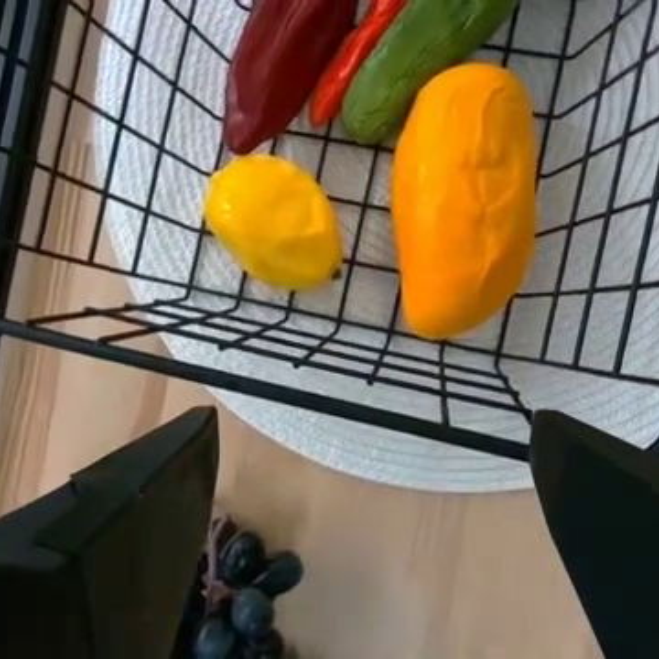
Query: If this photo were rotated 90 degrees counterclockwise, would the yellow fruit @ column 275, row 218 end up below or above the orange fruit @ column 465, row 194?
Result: Below
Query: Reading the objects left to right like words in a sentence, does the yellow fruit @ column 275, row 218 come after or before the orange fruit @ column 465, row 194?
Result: Before
